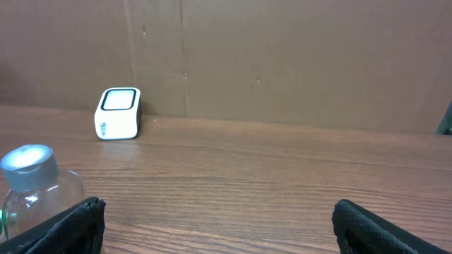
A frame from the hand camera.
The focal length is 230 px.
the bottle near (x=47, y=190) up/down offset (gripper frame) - 1.9 in down
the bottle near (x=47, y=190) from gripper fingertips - 6.4 in
